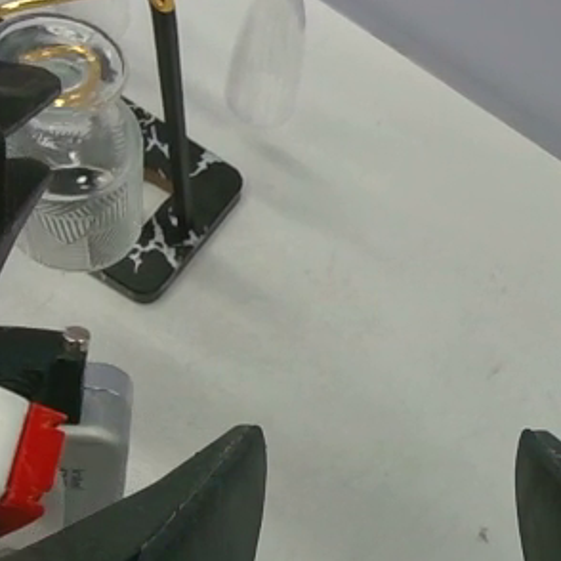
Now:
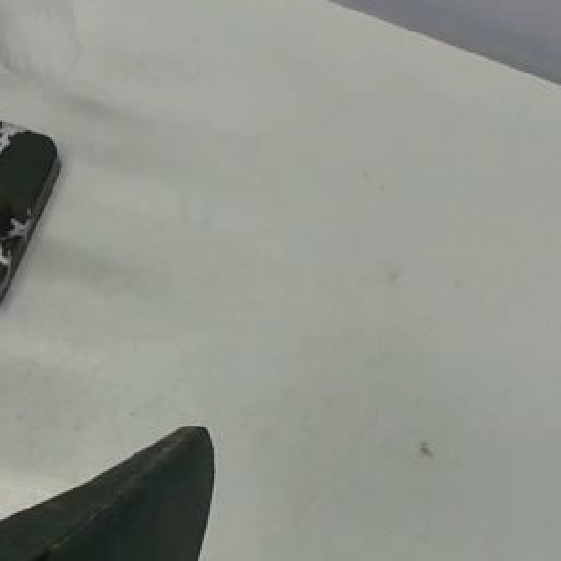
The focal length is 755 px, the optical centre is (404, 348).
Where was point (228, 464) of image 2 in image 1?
[309, 496]
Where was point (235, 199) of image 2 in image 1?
[376, 265]
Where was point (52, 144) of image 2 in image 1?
[240, 178]
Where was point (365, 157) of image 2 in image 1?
[496, 260]
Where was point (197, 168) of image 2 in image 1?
[351, 231]
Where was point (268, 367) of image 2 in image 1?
[365, 419]
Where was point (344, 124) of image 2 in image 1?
[485, 227]
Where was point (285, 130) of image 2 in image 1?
[433, 218]
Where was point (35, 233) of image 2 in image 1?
[203, 247]
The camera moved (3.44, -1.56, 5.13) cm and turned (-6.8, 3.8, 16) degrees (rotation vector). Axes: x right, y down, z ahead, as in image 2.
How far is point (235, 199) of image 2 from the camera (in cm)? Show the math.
Same point in image 1: (376, 265)
Lens distortion: small
Without the rotation = (376, 265) rotated by (6.8, -3.8, -16) degrees = (290, 191)
Shift in x = 290 − 235 = 55 px
Pixels from centre = 290 − 404 = -114 px
Depth = (focal length × move right − pixels from centre × move ahead) / shift = (755 × 3.44 − (-114) × 5.13) / 55 = (2597.2 − (-584.82)) / 55 = 3182.02 / 55 = 57.9 cm
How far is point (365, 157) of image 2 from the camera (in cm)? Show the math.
Same point in image 1: (496, 260)
Lens distortion: small
Without the rotation = (496, 260) rotated by (6.8, -3.8, -16) degrees = (407, 154)
Shift in x = 407 − 365 = 42 px
Pixels from centre = 407 − 404 = 3 px
Depth = (focal length × move right − pixels from centre × move ahead) / shift = (755 × 3.44 − 3 × 5.13) / 42 = (2597.2 − 15.39) / 42 = 2581.81 / 42 = 61.5 cm
